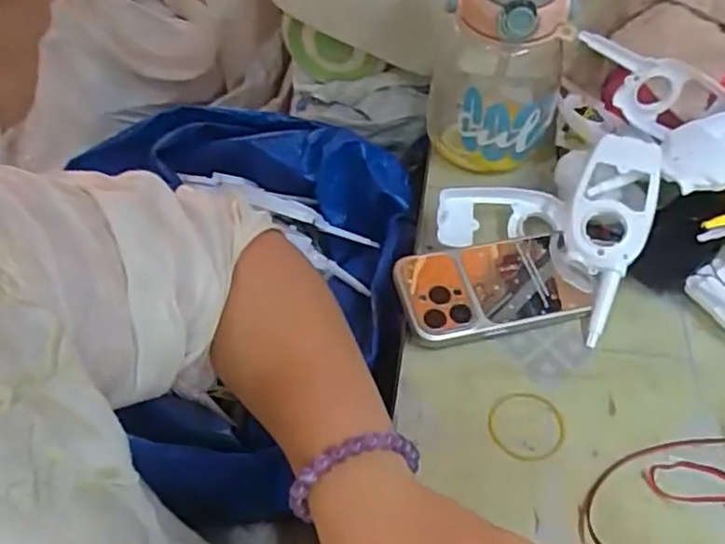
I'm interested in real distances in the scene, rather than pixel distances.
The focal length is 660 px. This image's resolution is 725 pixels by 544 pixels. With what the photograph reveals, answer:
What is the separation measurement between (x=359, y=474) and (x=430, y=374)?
0.551ft

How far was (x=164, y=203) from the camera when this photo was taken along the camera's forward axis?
34.9cm

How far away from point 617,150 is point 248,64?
75.9cm

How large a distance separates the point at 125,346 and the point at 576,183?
1.196 feet

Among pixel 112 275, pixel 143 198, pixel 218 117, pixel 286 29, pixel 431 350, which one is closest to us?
pixel 112 275

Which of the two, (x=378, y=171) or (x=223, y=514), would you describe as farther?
(x=378, y=171)

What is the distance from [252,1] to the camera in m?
1.04

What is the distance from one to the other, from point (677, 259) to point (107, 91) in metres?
0.98

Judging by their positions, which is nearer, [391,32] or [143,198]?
[143,198]

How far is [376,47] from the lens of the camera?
0.72 m

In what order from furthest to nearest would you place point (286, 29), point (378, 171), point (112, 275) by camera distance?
point (286, 29), point (378, 171), point (112, 275)

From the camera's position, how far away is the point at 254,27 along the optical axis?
106.8cm

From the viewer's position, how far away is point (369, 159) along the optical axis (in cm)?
59.6

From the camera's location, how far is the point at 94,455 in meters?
0.28

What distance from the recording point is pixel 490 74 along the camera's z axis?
2.210ft

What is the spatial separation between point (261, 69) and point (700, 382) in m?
0.88

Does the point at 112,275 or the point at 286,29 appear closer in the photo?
the point at 112,275

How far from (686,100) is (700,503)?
1.091 ft

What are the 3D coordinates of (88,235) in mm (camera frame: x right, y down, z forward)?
(-122, -16, 292)

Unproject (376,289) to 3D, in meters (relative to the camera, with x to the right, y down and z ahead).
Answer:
(0.012, 0.015, 0.563)

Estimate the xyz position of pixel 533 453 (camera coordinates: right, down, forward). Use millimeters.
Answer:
(107, 113, 409)

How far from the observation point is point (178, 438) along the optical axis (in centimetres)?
44.2

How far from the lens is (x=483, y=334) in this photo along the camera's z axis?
46.1 centimetres
